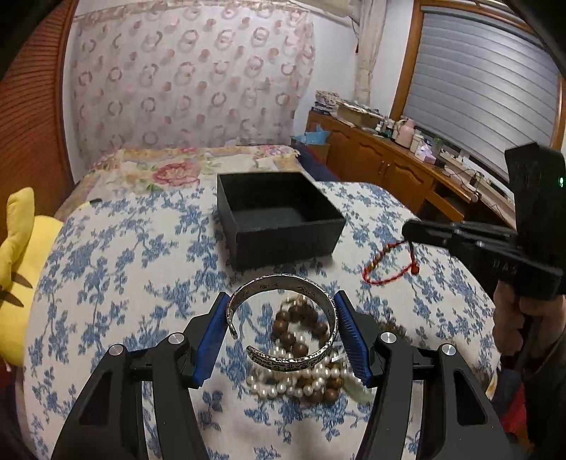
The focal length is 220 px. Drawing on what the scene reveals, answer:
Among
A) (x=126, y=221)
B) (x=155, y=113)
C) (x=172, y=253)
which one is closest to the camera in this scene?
(x=172, y=253)

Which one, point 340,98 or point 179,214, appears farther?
point 340,98

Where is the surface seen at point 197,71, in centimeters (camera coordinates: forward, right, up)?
(134.3, -73.3, 145.5)

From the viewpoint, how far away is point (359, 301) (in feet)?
0.752

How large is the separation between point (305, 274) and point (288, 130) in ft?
7.137

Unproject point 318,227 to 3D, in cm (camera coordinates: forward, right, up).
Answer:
(22.8, 3.8, 1.4)

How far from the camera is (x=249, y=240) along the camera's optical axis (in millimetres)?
206

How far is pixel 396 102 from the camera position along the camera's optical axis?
1501 mm

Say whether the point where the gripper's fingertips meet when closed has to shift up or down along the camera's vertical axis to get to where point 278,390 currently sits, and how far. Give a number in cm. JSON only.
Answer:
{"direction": "down", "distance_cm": 7.9}

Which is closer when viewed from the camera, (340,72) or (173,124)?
(173,124)

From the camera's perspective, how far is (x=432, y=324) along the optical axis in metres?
0.213

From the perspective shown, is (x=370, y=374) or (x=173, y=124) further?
(x=173, y=124)

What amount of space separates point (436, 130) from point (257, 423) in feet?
6.727

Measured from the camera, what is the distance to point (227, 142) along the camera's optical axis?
76.09 inches

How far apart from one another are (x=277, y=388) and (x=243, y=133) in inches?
85.70

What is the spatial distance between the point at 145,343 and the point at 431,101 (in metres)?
2.183

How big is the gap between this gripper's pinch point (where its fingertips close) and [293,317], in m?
0.072

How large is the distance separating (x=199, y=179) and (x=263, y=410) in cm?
98.8

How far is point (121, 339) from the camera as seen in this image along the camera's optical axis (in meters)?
0.142

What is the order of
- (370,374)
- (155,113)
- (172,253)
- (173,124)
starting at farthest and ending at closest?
(173,124) → (155,113) → (172,253) → (370,374)

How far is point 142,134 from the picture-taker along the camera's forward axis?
1.483 metres

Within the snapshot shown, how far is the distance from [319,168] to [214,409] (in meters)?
1.291

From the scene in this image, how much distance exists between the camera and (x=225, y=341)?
0.170 meters

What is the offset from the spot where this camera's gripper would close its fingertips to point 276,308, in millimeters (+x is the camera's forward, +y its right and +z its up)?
(76, -6, -32)

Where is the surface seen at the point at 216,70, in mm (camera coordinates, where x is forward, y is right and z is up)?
(1411, -582, 1489)

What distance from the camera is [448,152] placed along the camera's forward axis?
1.277 metres

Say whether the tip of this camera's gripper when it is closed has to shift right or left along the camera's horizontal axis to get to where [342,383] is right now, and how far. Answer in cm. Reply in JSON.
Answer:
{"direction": "right", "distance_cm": 4.9}
